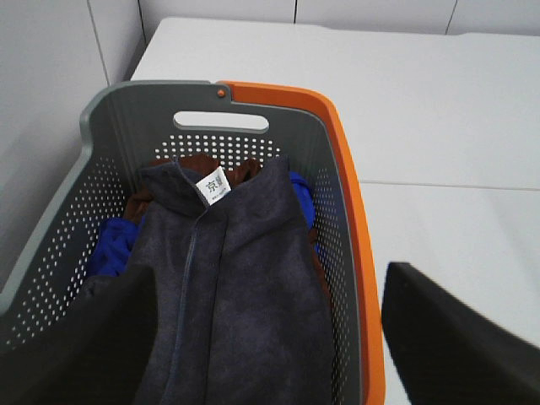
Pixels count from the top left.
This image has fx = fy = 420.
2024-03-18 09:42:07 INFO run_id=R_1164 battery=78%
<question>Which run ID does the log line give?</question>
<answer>R_1164</answer>
<question>Please report the distance between the lens and the dark grey fleecy cloth located at [245, 287].</question>
<answer>424 millimeters</answer>
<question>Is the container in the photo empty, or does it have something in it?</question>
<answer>It has something in it.</answer>
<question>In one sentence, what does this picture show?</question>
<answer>A grey plastic basket with an orange edge sits on a pale surface, holding dark grey, blue and brown cloths, with a gripper's dark fingertips at the bottom of the view.</answer>
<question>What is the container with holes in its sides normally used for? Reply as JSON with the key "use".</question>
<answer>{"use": "holding and carrying things such as laundry"}</answer>
